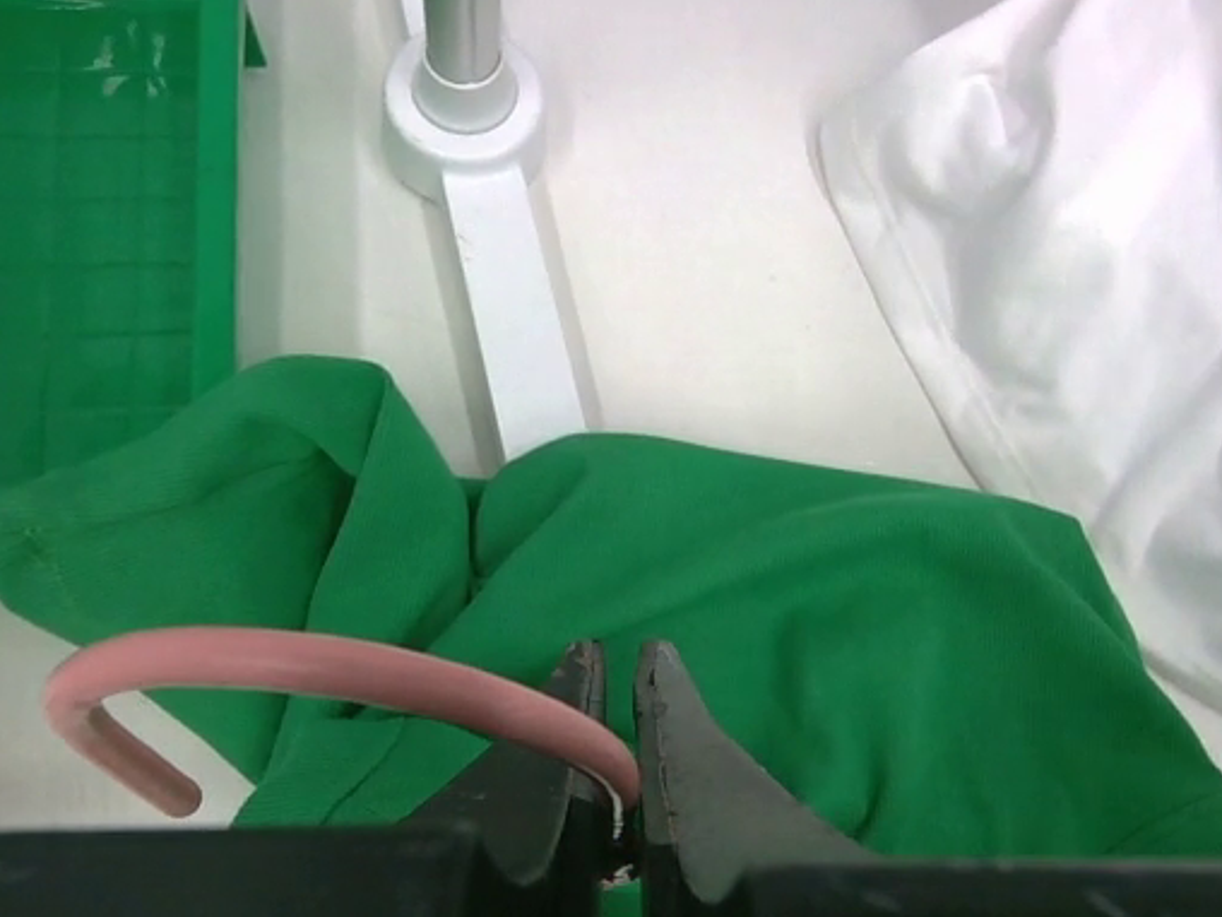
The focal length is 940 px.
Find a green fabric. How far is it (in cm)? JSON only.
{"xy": [917, 648], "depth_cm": 30.1}
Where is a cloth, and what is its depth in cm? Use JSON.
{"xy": [1102, 196], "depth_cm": 31.1}
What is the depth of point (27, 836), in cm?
3.5
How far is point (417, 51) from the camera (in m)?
0.319
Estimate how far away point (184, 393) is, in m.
0.317
